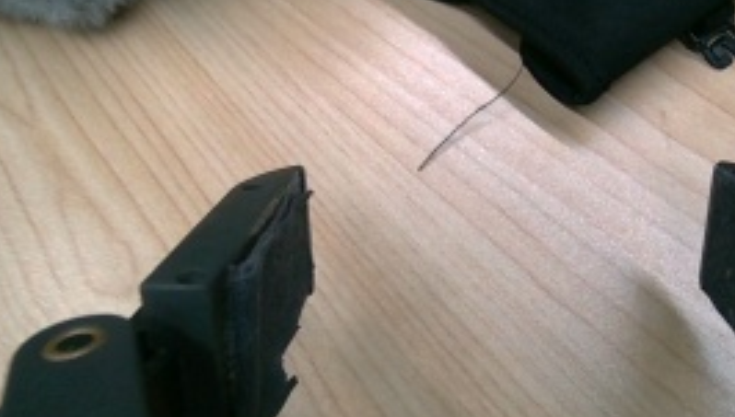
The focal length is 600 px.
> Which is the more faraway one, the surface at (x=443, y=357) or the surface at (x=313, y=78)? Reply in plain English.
Of the two, the surface at (x=443, y=357) and the surface at (x=313, y=78), the farther is the surface at (x=313, y=78).
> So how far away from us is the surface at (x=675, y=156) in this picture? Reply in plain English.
The camera is separated from the surface at (x=675, y=156) by 12.0 centimetres.
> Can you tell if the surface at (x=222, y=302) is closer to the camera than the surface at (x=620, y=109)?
yes
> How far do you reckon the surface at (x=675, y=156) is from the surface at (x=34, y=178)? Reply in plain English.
The distance from the surface at (x=675, y=156) to the surface at (x=34, y=178) is 14.0 centimetres.
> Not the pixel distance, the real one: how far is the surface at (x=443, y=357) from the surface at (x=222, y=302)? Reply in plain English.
A straight line from the surface at (x=443, y=357) to the surface at (x=222, y=302) would be 5.7 centimetres long.
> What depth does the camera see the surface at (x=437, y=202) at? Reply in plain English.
The range from the camera to the surface at (x=437, y=202) is 12.5 centimetres.
